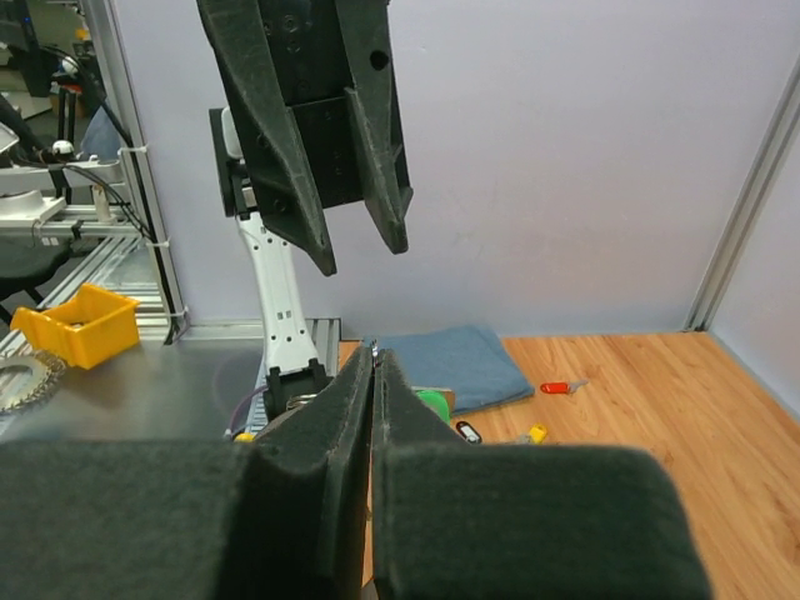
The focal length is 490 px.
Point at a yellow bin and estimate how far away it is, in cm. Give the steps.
Pixel: (88, 330)
Edge pixels: (33, 346), (135, 307)
Span in the image = sqrt((135 - 33)^2 + (346 - 307)^2) = 109 px
Real span ≈ 18.4 cm
Depth = focal length * real span / span in the image = 490 * 18.4 / 109 = 82.7 cm
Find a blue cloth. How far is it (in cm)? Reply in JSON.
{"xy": [468, 361], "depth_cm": 81.9}
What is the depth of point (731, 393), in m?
0.80
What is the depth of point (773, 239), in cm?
81.8
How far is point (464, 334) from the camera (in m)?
0.88
